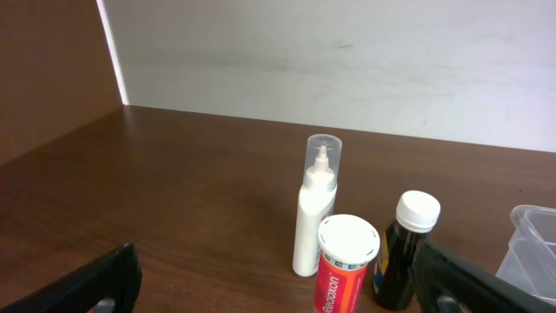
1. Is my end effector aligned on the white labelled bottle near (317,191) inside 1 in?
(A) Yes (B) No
(B) No
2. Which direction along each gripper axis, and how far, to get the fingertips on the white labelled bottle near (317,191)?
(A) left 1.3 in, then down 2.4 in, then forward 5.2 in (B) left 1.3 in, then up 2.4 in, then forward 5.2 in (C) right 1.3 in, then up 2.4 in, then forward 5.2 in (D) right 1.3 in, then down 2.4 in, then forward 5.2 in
(D) right 1.3 in, then down 2.4 in, then forward 5.2 in
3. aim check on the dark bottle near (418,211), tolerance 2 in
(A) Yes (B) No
(B) No
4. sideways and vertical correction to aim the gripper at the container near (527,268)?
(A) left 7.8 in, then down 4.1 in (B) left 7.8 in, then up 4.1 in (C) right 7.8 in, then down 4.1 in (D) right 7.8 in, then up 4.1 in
(C) right 7.8 in, then down 4.1 in
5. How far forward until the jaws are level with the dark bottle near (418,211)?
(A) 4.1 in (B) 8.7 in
(A) 4.1 in
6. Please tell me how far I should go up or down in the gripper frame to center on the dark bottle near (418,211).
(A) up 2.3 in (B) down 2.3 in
(B) down 2.3 in
